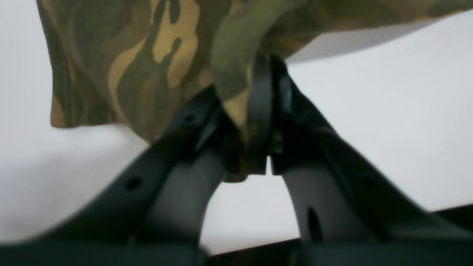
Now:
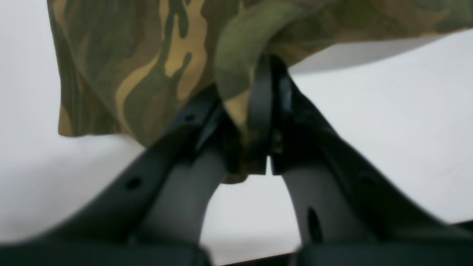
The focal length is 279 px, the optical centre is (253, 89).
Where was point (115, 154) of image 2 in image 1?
[112, 146]
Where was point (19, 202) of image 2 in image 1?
[15, 199]
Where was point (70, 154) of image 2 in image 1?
[65, 151]
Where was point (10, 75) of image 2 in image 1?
[2, 70]
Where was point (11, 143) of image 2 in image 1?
[5, 139]
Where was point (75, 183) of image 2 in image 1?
[71, 180]
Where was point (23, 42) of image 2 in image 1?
[15, 36]
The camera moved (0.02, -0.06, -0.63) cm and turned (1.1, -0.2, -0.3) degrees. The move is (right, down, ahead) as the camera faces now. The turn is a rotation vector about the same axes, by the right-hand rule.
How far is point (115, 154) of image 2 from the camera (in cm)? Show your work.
Same point in image 1: (112, 146)
Lens distortion: small
With the camera's turn undone = (112, 146) rotated by (-1.1, 0.2, 0.3) degrees = (112, 151)
Disparity in x = 112 − 115 = -3 px, too small to triangulate
Estimated depth ≈ 22.5 cm
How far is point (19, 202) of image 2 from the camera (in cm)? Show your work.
Same point in image 1: (15, 199)
Lens distortion: small
With the camera's turn undone = (15, 199) rotated by (-1.1, 0.2, 0.3) degrees = (14, 204)
Disparity in x = 14 − 19 = -5 px, too small to triangulate
Estimated depth ≈ 27.8 cm
